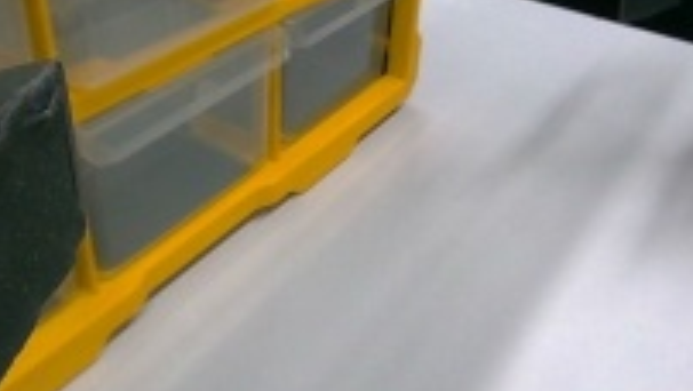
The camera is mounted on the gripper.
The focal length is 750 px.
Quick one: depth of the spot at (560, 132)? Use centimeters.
48.3 centimeters

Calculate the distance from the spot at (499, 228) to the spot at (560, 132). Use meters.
0.117 meters

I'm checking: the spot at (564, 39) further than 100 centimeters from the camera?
nope

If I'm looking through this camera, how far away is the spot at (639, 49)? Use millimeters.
591 millimeters

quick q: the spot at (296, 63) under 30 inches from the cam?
yep

